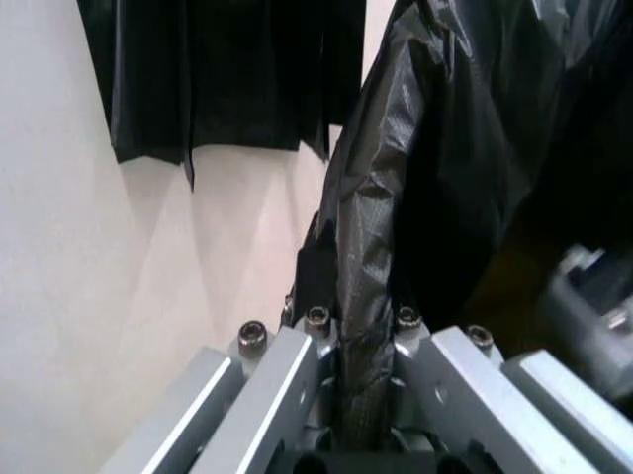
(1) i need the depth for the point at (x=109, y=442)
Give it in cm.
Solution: 41.6
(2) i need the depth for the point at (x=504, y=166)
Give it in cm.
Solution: 12.9
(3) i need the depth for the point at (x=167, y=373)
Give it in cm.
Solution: 43.2
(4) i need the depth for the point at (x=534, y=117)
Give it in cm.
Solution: 12.5
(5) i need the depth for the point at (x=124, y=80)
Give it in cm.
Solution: 28.9
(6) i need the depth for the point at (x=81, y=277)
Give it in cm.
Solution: 34.6
